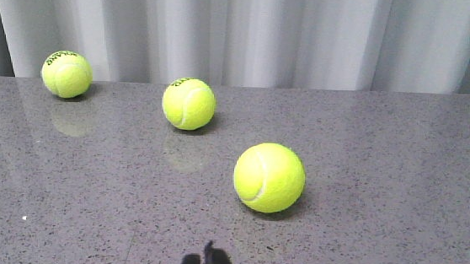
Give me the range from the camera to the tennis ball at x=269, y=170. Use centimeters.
36.9
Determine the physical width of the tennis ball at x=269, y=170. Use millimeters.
66
